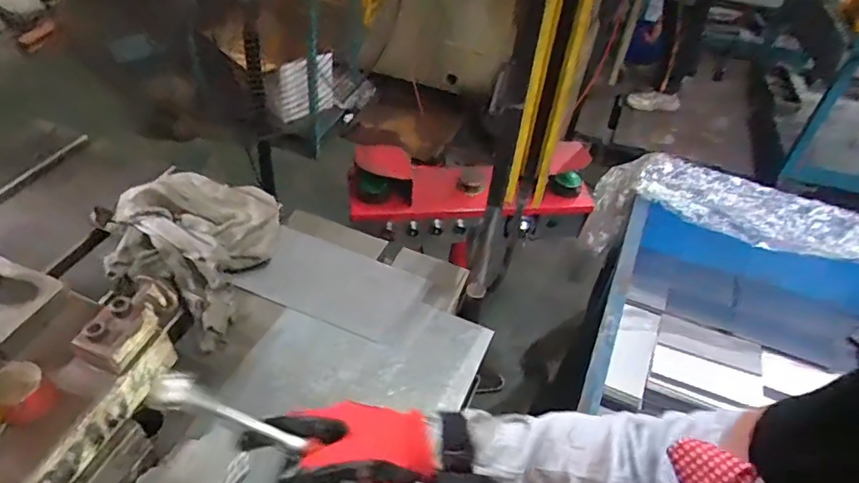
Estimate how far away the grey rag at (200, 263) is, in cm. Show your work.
Endpoints: (281, 204), (199, 345)
True span ≈ 21.6 cm
Span in pixels = sqrt((281 - 199)^2 + (345 - 204)^2) = 163 px
Focal length ≈ 570 px
Depth = focal length * true span / span in pixels = 570 * 21.6 / 163 = 75.5 cm
